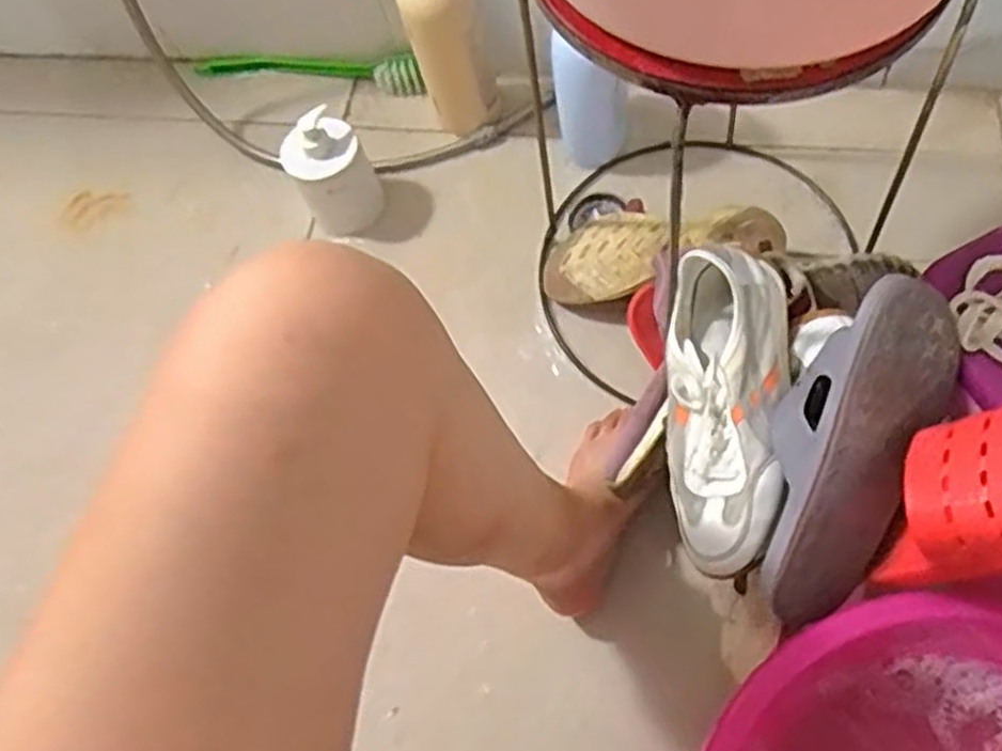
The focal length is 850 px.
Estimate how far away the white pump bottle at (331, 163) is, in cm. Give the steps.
Opposite edges: (299, 118), (369, 230)
True size ~ 14.3 cm
Apparent size = sqrt((369 - 299)**2 + (230 - 118)**2) = 132 px
Distance from the camera = focal length * true size / apparent size = 850 * 14.3 / 132 = 92.1 cm
